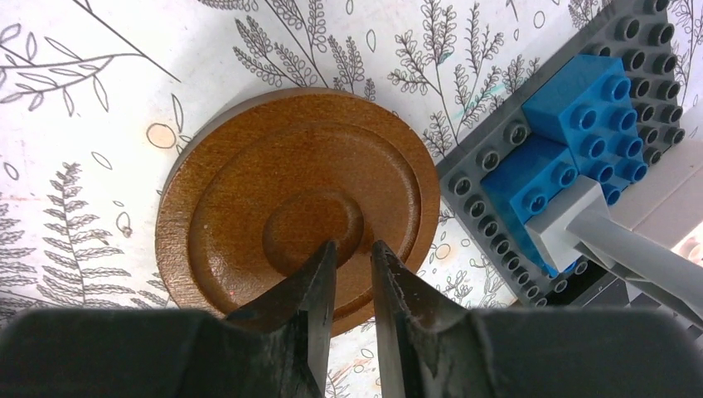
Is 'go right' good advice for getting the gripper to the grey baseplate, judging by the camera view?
yes
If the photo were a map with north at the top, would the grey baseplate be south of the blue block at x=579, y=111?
no
